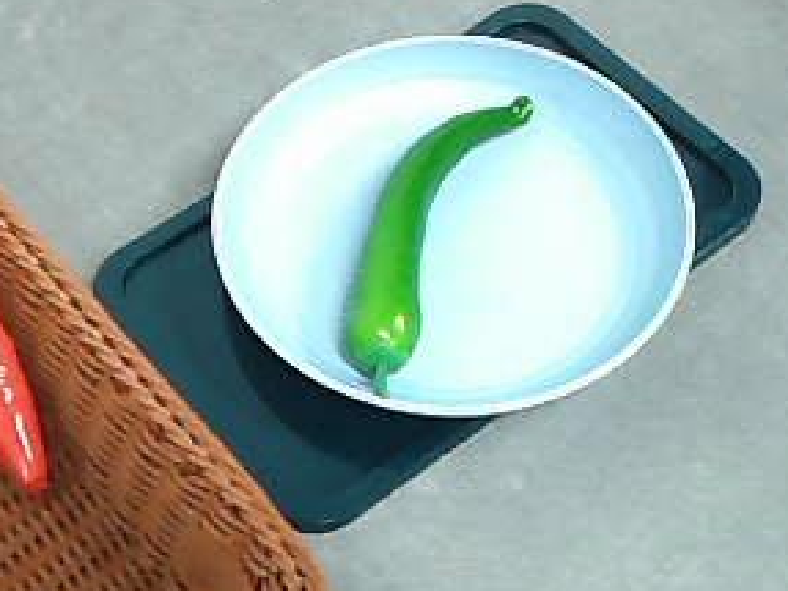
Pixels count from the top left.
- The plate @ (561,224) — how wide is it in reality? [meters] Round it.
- 0.20 meters
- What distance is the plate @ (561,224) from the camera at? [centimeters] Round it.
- 55 centimeters
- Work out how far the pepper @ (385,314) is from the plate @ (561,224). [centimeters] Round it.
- 11 centimeters
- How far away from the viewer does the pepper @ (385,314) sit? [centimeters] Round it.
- 49 centimeters
